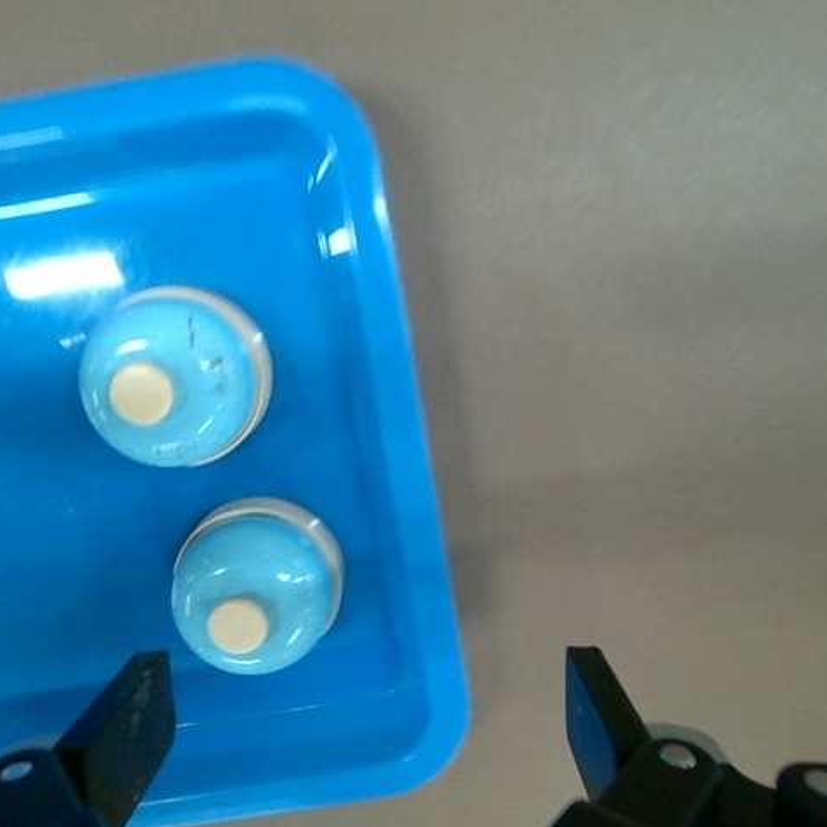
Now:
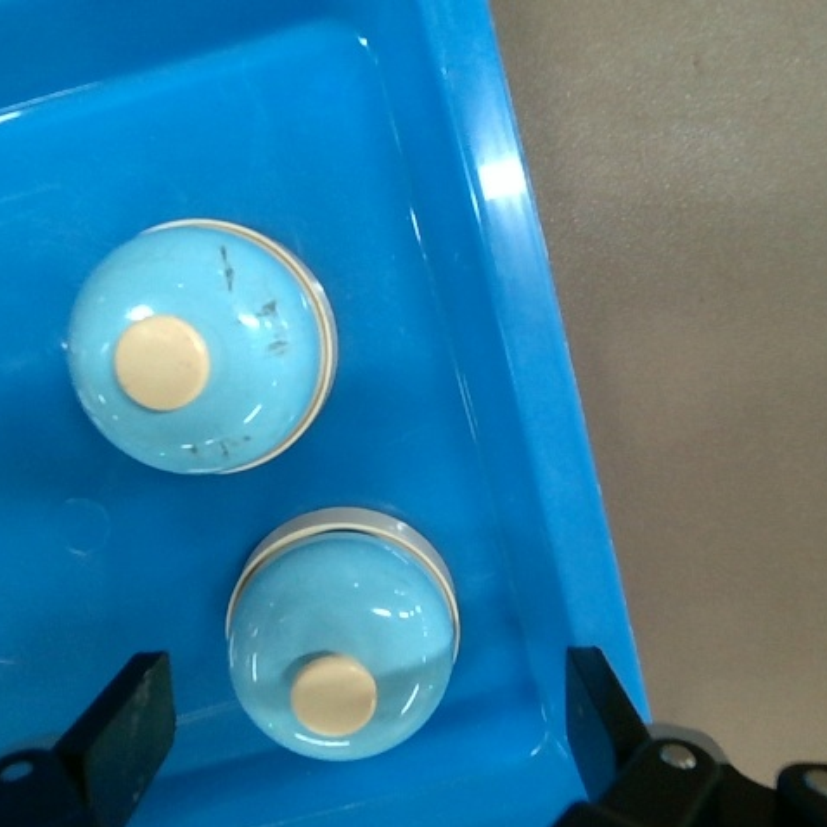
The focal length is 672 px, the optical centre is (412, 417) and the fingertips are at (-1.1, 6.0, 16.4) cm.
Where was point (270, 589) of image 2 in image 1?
[205, 551]
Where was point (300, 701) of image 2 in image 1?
[216, 629]
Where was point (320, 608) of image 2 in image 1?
[237, 568]
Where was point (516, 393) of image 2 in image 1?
[381, 436]
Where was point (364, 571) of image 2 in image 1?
[269, 544]
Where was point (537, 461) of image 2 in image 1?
[393, 485]
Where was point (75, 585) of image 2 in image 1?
[68, 534]
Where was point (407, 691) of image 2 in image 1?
[292, 628]
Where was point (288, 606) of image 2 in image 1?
[215, 564]
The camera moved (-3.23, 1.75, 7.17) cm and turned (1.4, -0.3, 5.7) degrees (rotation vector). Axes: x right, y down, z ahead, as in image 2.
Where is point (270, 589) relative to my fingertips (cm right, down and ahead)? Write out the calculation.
Match in image 1: (205, 551)
Lens distortion: small
Corrected for the turn = (205, 551) rotated by (-1.4, 0.3, -5.7) degrees = (223, 588)
Disparity in x = 223 - 270 = -47 px
Pixels from centre = 223 - 412 = -189 px
Depth = (focal length × move right - pixels from centre × move ahead) / disparity = (672 × (-3.23) - (-189) × 7.17) / (-47) = (-2170.56 - (-1355.13)) / (-47) = -815.43 / (-47) = 17.3 cm
Right of the camera = (x - centre x) × depth / focal length = (270 - 412) × 17.3 / 672 = -3.7 cm
Down from the camera = (y - centre y) × depth / focal length = (589 - 417) × 17.3 / 672 = 4.4 cm
From the fingertips = (right, down, depth) - fingertips = (-3.7, 4.4, 17.3) - (-1.1, 6.0, 16.4) = (-2.6, -1.6, 0.9) cm
Would closing now pinch that exact spot? maybe
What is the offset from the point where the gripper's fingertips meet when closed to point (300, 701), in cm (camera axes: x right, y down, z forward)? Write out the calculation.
Match in image 1: (216, 629)
Lens distortion: small
Corrected for the turn = (216, 629) rotated by (-1.4, 0.3, -5.7) degrees = (241, 665)
Disparity in x = 241 - 300 = -59 px
Pixels from centre = 241 - 412 = -171 px
Depth = (focal length × move right - pixels from centre × move ahead) / disparity = (672 × (-3.23) - (-171) × 7.17) / (-59) = (-2170.56 - (-1226.07)) / (-59) = -944.49 / (-59) = 16.0 cm
Right of the camera = (x - centre x) × depth / focal length = (300 - 412) × 16.0 / 672 = -2.7 cm
Down from the camera = (y - centre y) × depth / focal length = (701 - 417) × 16.0 / 672 = 6.8 cm
From the fingertips = (right, down, depth) - fingertips = (-2.7, 6.8, 16.0) - (-1.1, 6.0, 16.4) = (-1.6, 0.8, -0.4) cm
Would closing now pinch that exact spot? yes
